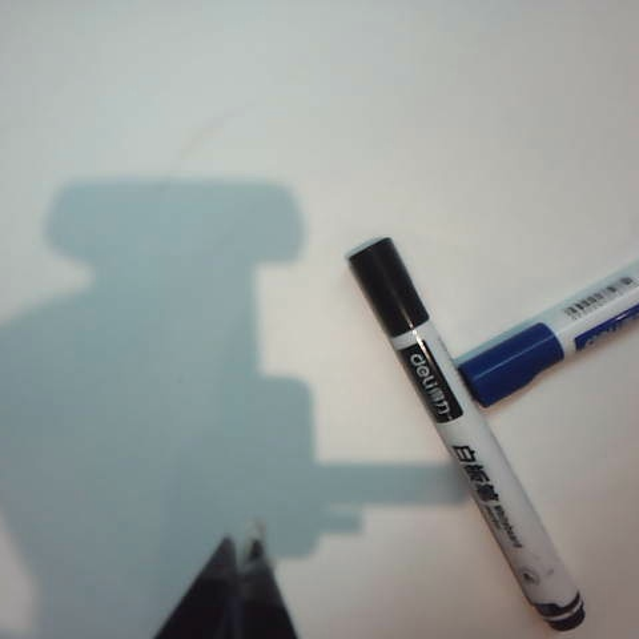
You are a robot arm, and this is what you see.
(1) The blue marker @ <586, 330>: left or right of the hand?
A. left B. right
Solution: B
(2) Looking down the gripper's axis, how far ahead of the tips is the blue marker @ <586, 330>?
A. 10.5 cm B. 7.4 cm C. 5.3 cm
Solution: A
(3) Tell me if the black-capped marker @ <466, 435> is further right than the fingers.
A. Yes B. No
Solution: A
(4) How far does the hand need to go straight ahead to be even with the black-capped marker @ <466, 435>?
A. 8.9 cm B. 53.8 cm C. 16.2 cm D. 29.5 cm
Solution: A
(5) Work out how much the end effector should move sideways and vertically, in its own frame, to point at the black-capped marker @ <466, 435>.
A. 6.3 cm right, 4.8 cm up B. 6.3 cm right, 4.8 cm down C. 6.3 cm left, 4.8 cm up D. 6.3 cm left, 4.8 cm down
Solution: B
